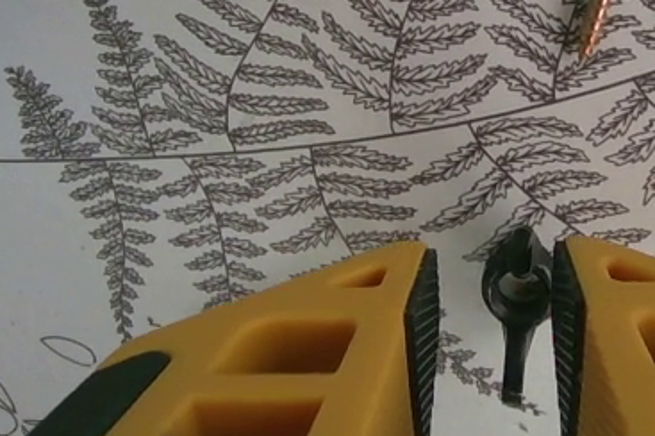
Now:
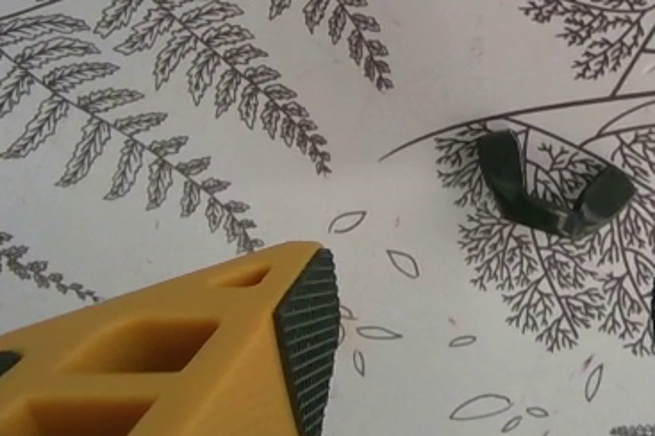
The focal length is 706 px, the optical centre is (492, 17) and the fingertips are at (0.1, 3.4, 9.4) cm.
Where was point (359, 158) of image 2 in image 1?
out of view
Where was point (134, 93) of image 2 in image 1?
[618, 207]
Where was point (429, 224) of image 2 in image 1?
out of view
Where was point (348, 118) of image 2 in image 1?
out of view
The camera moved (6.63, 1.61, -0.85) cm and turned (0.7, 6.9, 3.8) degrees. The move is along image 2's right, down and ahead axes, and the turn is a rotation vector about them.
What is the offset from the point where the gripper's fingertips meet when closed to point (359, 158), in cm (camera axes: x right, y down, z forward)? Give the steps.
Match in image 1: out of view, so can't triangulate
Estimated depth ≈ 11.8 cm
Right of the camera = (x - centre x) * depth / focal length = (359 - 492) * 11.8 / 706 = -2.2 cm
Down from the camera = (y - centre y) * depth / focal length = (158 - 17) * 11.8 / 706 = 2.4 cm
Offset = (right, down, depth) - fingertips = (-2.2, 2.4, 11.8) - (0.1, 3.4, 9.4) = (-2.3, -1.0, 2.4) cm
If I closed now, would that point be between the fingertips? no
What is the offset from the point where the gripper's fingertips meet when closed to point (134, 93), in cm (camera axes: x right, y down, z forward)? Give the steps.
Match in image 1: (618, 207)
Lens distortion: small
Corrected for the turn = (618, 207) rotated by (-0.7, -6.9, -3.8) degrees = (544, 207)
Disparity in x = 544 - 134 = 410 px
Pixels from centre = 544 - 492 = 52 px
Depth = (focal length * move right - pixels from centre * move ahead) / disparity = (706 * 6.63 - 52 * (-0.85)) / 410 = (4680.78 - (-44.2)) / 410 = 4724.98 / 410 = 11.5 cm
Right of the camera = (x - centre x) * depth / focal length = (134 - 492) * 11.5 / 706 = -5.8 cm
Down from the camera = (y - centre y) * depth / focal length = (93 - 17) * 11.5 / 706 = 1.2 cm
Offset = (right, down, depth) - fingertips = (-5.8, 1.2, 11.5) - (0.1, 3.4, 9.4) = (-5.9, -2.2, 2.1) cm
If I closed now, would that point be between the fingertips? no
